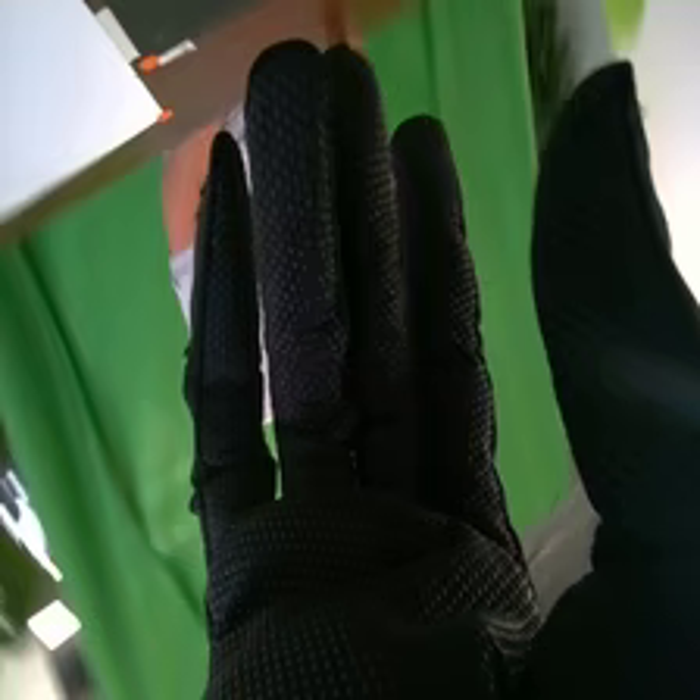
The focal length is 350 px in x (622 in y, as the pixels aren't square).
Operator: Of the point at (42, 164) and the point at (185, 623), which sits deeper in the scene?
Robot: the point at (185, 623)
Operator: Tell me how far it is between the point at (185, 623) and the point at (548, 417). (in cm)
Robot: 134.6 centimetres
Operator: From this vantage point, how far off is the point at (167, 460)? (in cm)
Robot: 100.9 centimetres
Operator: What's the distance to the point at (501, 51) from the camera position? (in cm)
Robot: 117.9 centimetres
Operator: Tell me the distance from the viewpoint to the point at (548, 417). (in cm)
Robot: 129.4 centimetres
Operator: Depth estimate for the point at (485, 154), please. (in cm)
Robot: 117.8 centimetres
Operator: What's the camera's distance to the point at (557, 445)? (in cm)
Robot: 131.5 centimetres
